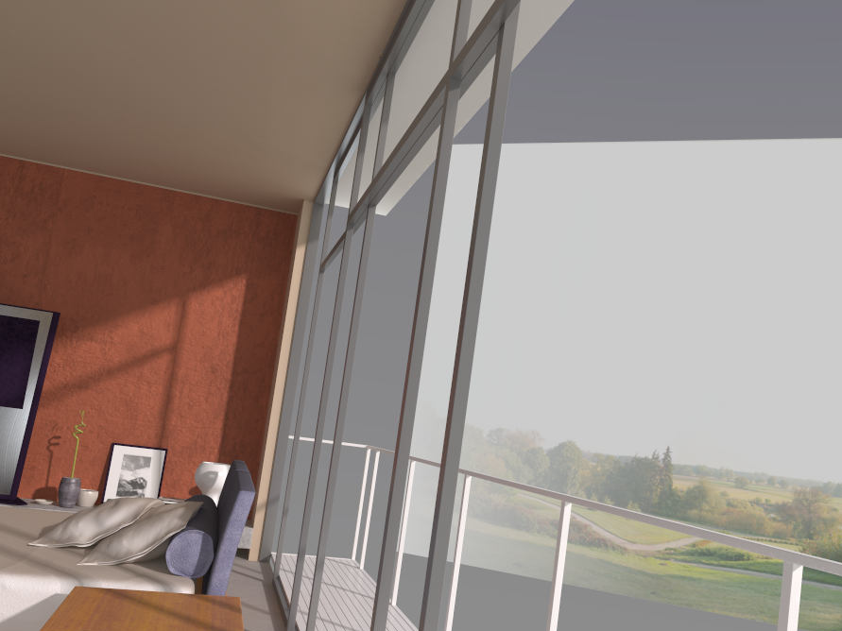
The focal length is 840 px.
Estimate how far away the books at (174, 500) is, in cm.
713.3
